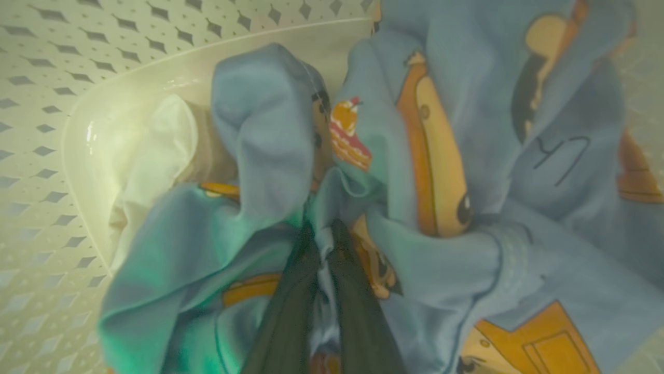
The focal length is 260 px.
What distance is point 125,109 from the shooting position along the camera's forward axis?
0.117 meters

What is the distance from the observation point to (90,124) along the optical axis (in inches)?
4.55

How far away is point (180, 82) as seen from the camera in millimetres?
115

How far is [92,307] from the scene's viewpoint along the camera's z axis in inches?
5.11

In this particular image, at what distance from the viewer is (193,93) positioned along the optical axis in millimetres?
120

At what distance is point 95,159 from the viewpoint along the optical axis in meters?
0.126

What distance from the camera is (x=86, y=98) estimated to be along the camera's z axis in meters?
0.103

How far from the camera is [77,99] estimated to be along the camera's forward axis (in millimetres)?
100

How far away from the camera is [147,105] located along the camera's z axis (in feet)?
0.387
